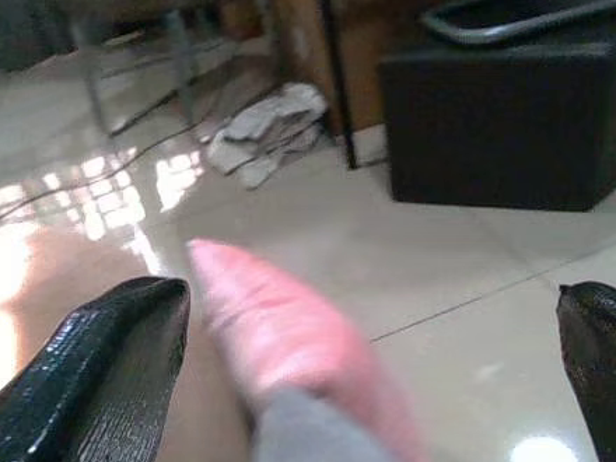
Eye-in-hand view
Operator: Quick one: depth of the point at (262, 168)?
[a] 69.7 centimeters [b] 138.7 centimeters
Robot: b
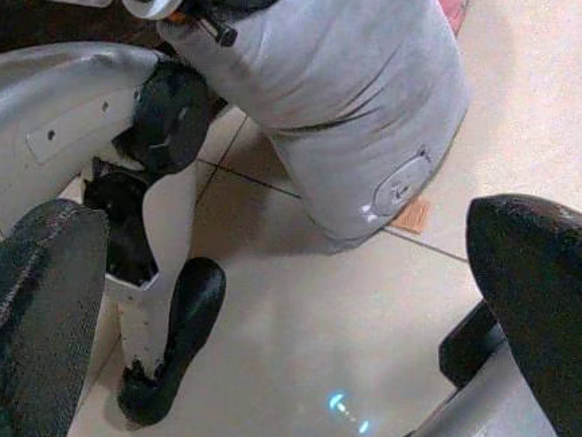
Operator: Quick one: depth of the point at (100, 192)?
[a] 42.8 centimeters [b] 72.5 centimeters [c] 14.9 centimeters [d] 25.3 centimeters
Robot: a
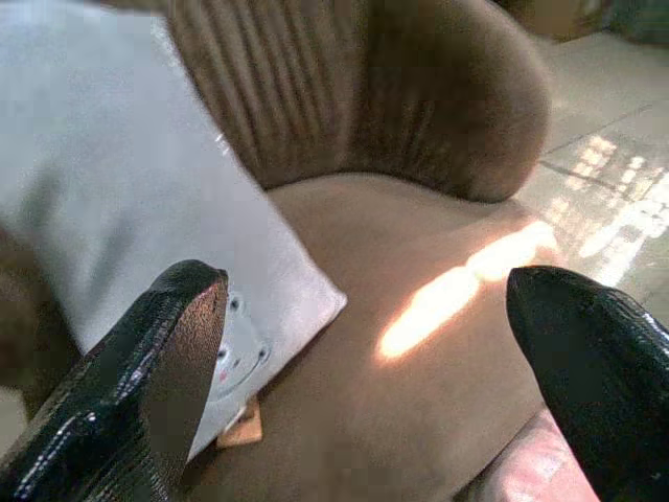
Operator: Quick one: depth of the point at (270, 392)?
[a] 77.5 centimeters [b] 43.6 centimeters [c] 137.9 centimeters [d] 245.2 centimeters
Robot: b
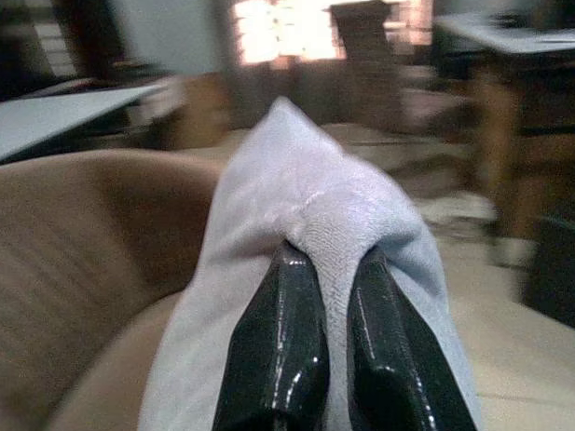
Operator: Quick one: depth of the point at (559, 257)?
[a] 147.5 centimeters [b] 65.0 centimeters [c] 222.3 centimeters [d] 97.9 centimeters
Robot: d
